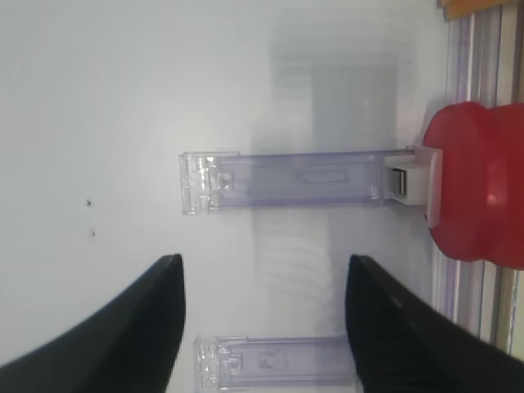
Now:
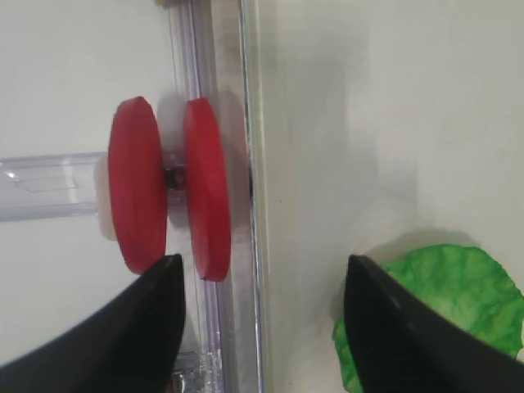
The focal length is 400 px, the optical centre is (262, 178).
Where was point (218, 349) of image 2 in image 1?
hidden
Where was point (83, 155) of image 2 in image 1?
[356, 153]
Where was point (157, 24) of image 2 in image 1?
[437, 37]
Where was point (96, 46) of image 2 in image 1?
[381, 57]
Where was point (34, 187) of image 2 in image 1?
[312, 179]
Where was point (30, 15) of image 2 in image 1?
[329, 31]
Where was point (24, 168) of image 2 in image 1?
[306, 162]
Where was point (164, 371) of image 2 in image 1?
on the gripper
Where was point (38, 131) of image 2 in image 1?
[321, 131]
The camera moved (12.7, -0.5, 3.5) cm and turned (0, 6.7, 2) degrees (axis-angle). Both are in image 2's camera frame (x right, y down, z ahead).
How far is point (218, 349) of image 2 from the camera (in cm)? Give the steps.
In image 1: hidden, so can't triangulate
Estimated depth ≈ 25.2 cm
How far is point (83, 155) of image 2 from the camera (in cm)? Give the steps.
In image 1: (356, 153)
Lens distortion: small
With the camera's turn undone = (356, 153) rotated by (0, -6.7, -2) degrees = (307, 151)
Disparity in x = 307 - 83 = 224 px
Pixels from centre = 307 - 262 = 45 px
Depth = (focal length × move right - pixels from centre × move ahead) / disparity = (400 × 12.7 - 45 × 3.5) / 224 = (5080 - 157.5) / 224 = 4922.5 / 224 = 22.0 cm
